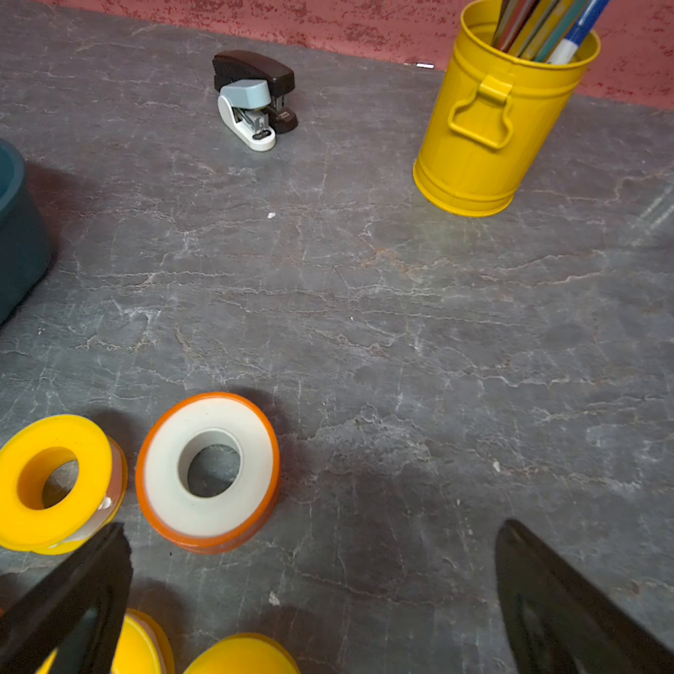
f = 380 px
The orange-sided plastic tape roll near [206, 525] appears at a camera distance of 17 centimeters.
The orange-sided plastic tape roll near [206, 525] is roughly 7 centimeters across.
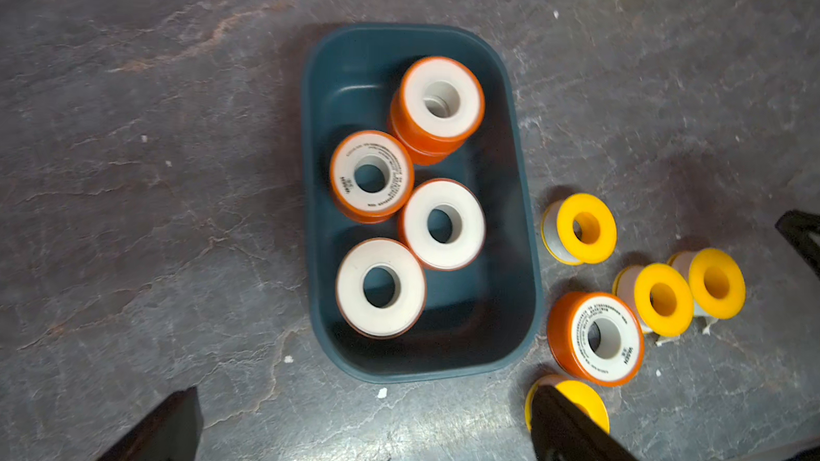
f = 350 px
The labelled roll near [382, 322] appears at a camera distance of 27 centimeters.
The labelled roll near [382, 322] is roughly 7 centimeters across.
